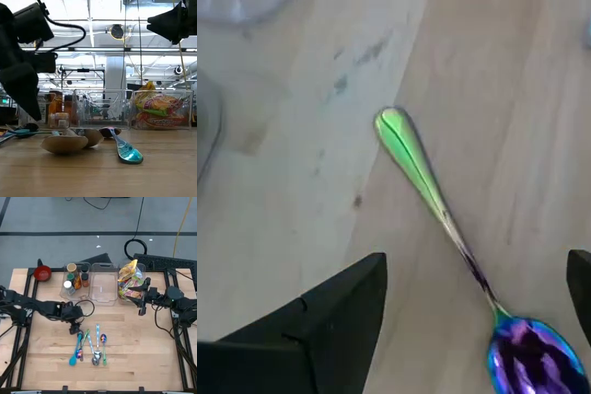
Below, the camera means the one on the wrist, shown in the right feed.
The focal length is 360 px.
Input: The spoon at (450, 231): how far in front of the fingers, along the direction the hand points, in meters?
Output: The fingertips would draw level with the spoon at (450, 231) after a forward move of 0.029 m.
